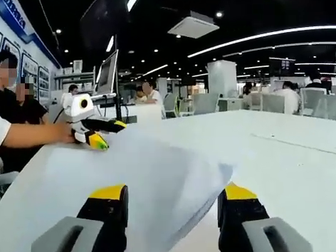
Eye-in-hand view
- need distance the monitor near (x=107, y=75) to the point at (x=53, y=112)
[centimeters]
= 197.0
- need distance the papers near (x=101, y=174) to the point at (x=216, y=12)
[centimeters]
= 380.0
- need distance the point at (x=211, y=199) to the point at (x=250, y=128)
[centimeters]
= 39.9
